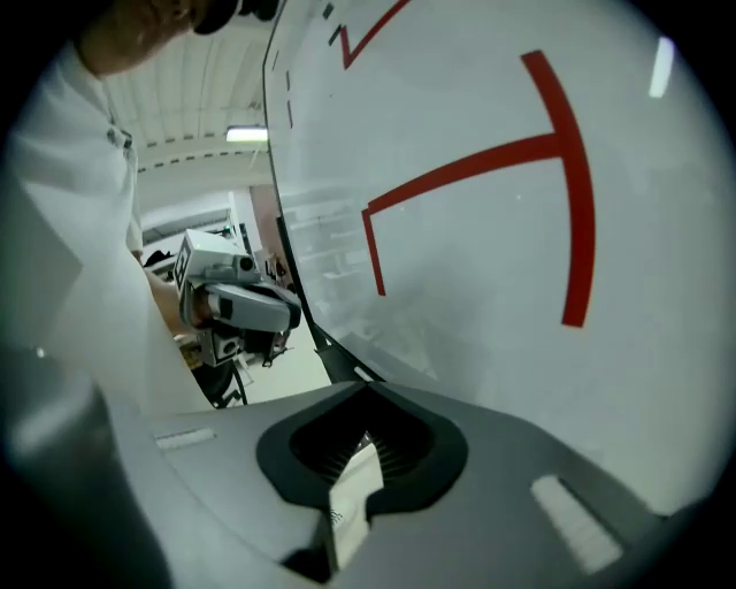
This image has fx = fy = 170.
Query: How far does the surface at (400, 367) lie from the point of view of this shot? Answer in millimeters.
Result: Roughly 183mm.
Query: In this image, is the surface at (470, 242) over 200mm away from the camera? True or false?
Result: false
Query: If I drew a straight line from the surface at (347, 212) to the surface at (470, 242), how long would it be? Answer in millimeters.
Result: Approximately 126mm.
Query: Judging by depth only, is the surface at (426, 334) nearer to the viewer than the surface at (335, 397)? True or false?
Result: false
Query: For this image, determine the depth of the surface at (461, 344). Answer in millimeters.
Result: The depth is 108mm.
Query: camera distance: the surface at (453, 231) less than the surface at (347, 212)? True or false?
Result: true
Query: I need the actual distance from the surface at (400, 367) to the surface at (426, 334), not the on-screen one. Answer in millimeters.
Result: About 70mm.
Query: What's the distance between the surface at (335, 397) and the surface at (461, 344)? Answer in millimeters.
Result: roughly 88mm
